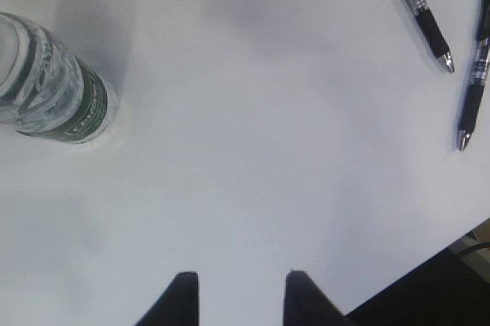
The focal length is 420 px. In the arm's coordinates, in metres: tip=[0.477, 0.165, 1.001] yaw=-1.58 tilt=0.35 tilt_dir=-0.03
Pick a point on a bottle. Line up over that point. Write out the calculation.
Bottle: at (20, 77)
Where the gripper would land: (235, 222)
Offset right in the image: about -0.110 m
Offset up in the image: about 0.085 m
Image right, in the arm's axes = (cos(yaw), sin(yaw)) = (cos(-1.58), sin(-1.58)) = (-0.009, -1.000)
Image up, in the arm's axes = (-sin(yaw), cos(yaw)) = (1.000, -0.009)
Move = offset right * image right + offset up * image up = -0.110 * (-0.009, -1.000) + 0.085 * (1.000, -0.009) = (0.086, 0.109) m
Target = tip + move = (0.477, 0.165) + (0.086, 0.109) = (0.563, 0.274) m
Distance to move = sqrt(0.086^2 + 0.109^2) = 0.139 m
Lined up before the move (within 0.02 m)? 0.139 >= 0.02, so no
